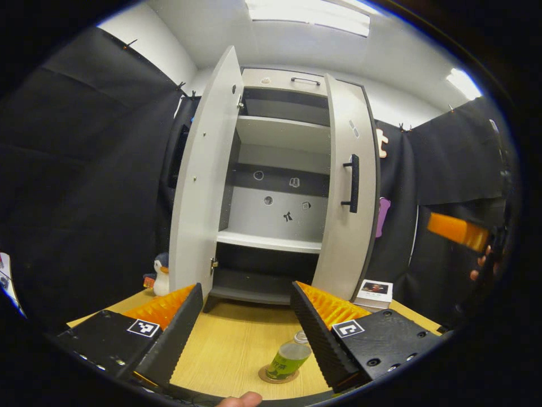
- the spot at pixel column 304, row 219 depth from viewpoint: 29.6 inches.
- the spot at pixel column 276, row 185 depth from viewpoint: 29.4 inches.
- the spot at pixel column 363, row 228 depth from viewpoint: 18.1 inches.
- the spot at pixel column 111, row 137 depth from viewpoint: 21.2 inches.
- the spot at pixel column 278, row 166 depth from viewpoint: 29.5 inches.
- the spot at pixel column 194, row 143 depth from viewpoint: 9.9 inches.
